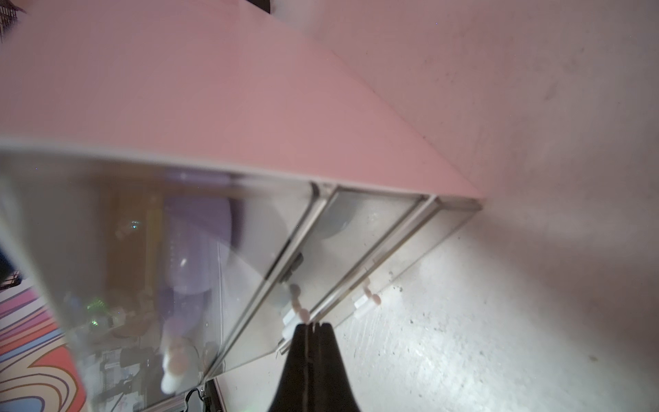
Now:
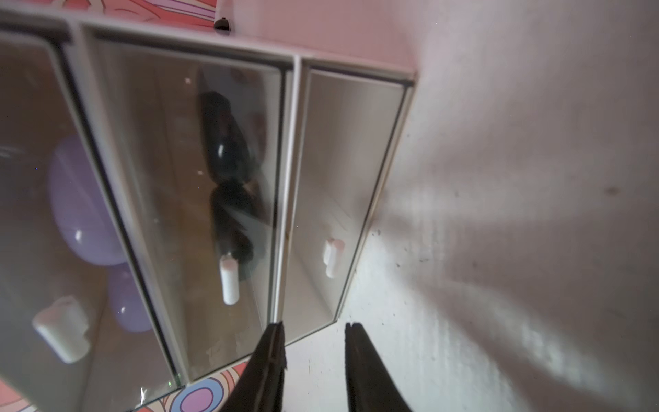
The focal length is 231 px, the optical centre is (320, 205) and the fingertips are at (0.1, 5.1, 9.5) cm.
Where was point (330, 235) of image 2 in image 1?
[368, 288]
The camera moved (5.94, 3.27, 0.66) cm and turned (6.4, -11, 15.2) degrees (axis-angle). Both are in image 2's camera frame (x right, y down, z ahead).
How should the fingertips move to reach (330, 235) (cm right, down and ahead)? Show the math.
Same point in image 1: (368, 288)
Lens distortion: small
With the camera's turn undone = (368, 288) rotated by (-6.4, 11, -15.2) degrees = (447, 302)
Disparity in x = 447 − 330 = 117 px
Pixels from centre = 447 − 320 = 127 px
Depth = (focal length × move right − pixels from centre × move ahead) / disparity = (231 × 5.94 − 127 × 0.66) / 117 = (1372.14 − 83.82) / 117 = 1288.32 / 117 = 11.0 cm
Right of the camera = (x − centre x) × depth / focal length = (330 − 320) × 11.0 / 231 = 0.5 cm
Down from the camera = (y − centre y) × depth / focal length = (235 − 205) × 11.0 / 231 = 1.4 cm
From the fingertips = (right, down, depth) − fingertips = (0.5, 1.4, 11.0) − (0.1, 5.1, 9.5) = (0.4, -3.7, 1.5) cm
Is that point where the fingertips would close? no
